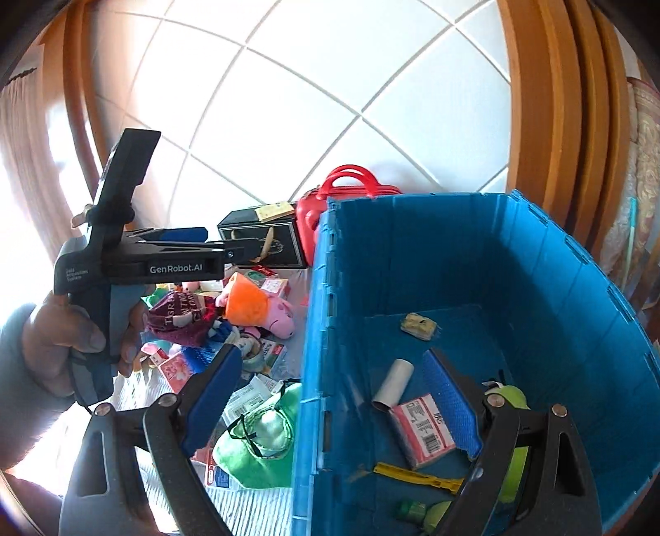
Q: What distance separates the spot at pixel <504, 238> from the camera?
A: 44.9 centimetres
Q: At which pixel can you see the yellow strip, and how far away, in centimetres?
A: <416, 476>, 31.1 centimetres
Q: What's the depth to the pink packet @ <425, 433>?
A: 32.6 centimetres
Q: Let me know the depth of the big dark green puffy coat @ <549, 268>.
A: I'd need a view that shows the big dark green puffy coat, and this one doesn't.
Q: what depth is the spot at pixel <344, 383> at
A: 19.6 centimetres
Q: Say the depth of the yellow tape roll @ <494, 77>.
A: This photo doesn't show any yellow tape roll.
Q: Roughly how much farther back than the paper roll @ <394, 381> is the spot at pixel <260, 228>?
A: 29.0 centimetres
